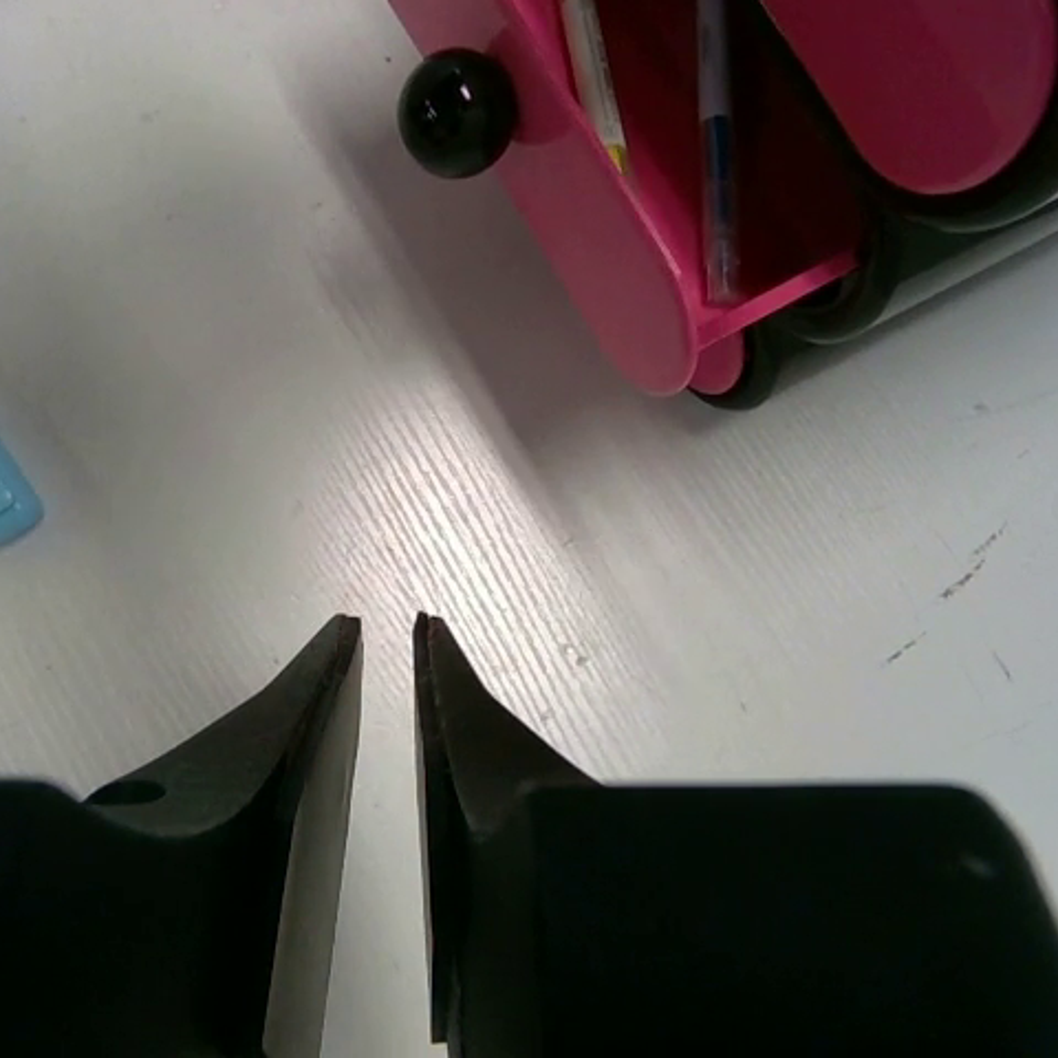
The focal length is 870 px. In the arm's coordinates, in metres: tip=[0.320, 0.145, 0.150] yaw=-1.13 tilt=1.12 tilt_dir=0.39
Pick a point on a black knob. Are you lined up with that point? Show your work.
Black knob: pixel (459, 98)
Where the gripper would land if lowered vertically: (362, 685)
Error right in the picture ≈ 0.018 m
Error up in the picture ≈ 0.136 m
Picture right, in the arm's axes = (cos(yaw), sin(yaw)) = (cos(-1.13), sin(-1.13)) = (0.427, -0.904)
Picture up, in the arm's axes = (-sin(yaw), cos(yaw)) = (0.904, 0.427)
Move = error right × picture right + error up × picture up = 0.018 × (0.427, -0.904) + 0.136 × (0.904, 0.427) = (0.131, 0.042) m
Target = tip + move = (0.320, 0.145) + (0.131, 0.042) = (0.451, 0.187) m
Distance to move = √(0.131² + 0.042²) = 0.138 m
Lined up (within 0.02 m)? 0.138 ≥ 0.02, so no
